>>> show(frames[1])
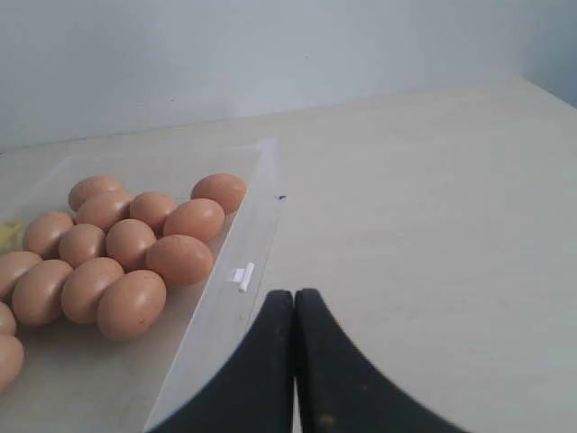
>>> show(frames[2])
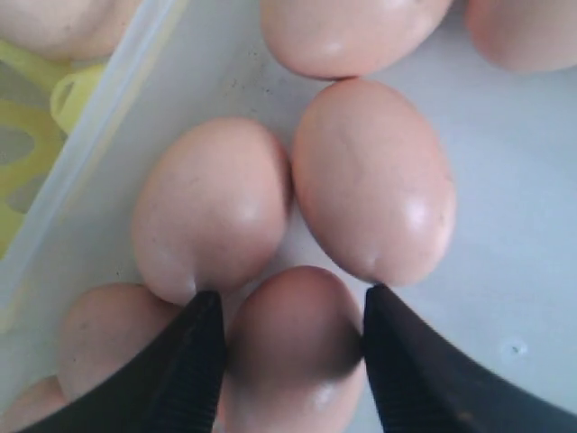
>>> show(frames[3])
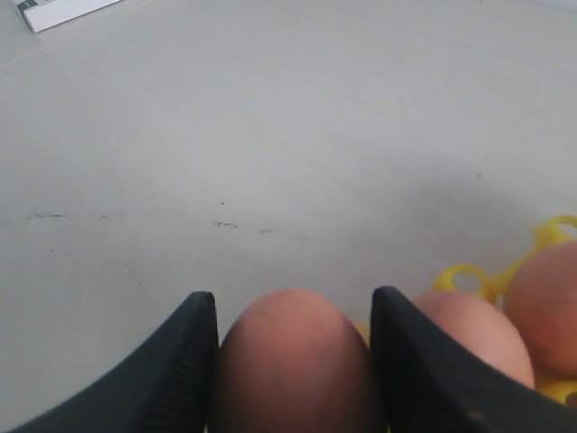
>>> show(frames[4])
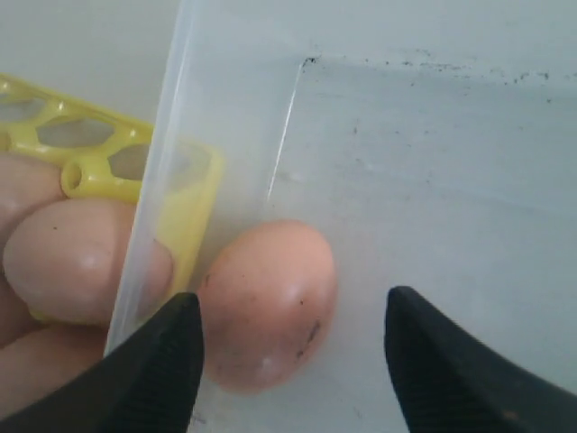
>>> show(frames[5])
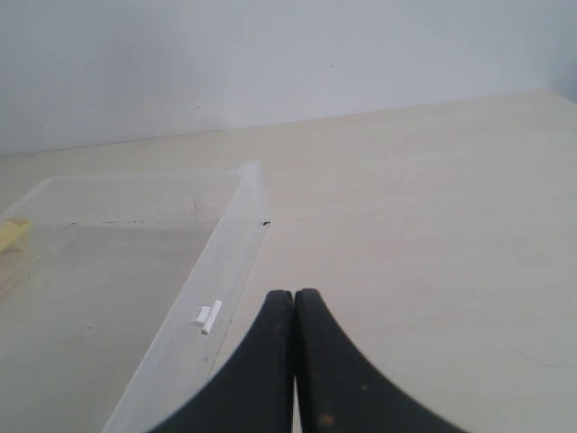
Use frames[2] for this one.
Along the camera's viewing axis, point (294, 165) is 11.7 centimetres out.
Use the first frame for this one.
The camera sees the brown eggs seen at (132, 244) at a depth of 37.9 centimetres.
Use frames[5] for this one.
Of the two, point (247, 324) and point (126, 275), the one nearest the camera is point (247, 324).
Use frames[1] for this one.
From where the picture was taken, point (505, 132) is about 56.5 centimetres away.
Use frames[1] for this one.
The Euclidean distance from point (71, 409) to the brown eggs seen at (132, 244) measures 12.9 centimetres.
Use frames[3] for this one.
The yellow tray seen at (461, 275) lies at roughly 21.7 centimetres from the camera.
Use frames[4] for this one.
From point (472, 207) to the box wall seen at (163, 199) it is 10.1 centimetres.
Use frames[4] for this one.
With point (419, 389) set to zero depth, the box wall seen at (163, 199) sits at 6.1 centimetres.
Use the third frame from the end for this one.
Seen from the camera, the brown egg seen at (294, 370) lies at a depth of 9.8 centimetres.
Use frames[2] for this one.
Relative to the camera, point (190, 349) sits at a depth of 8.7 centimetres.
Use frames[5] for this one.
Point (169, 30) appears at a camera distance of 61.6 centimetres.
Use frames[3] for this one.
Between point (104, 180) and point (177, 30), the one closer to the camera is point (104, 180).
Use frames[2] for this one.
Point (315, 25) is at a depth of 10.4 centimetres.
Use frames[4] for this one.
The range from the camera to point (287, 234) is 13.4 centimetres.
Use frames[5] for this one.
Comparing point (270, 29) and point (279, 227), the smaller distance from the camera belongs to point (279, 227).
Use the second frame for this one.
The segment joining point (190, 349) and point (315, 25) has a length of 7.6 centimetres.
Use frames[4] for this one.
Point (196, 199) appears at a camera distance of 15.3 centimetres.
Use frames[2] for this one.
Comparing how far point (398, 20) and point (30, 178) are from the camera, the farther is point (30, 178).
